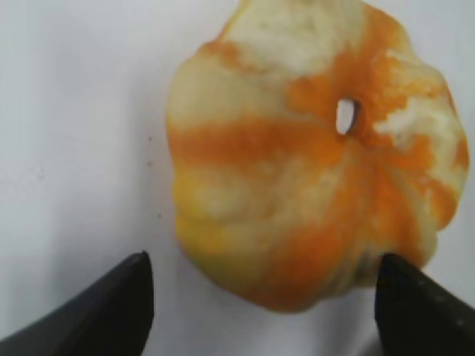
(1) what correction lines the end effector up with the croissant seen at (312, 160)? horizontal and vertical
Use a full sentence.
Solution: Centering the claw on the croissant seen at (312, 160) means moving it 1.2 centimeters to the right and 4.2 centimeters up.
